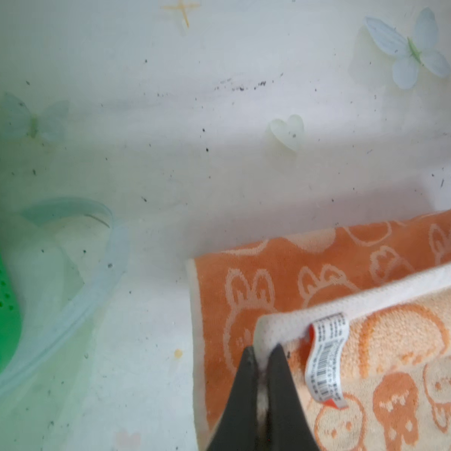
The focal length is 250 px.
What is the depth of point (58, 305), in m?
0.173
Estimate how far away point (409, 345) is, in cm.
12.3
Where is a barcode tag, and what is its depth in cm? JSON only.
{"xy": [327, 352], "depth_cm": 10.3}
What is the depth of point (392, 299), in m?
0.124
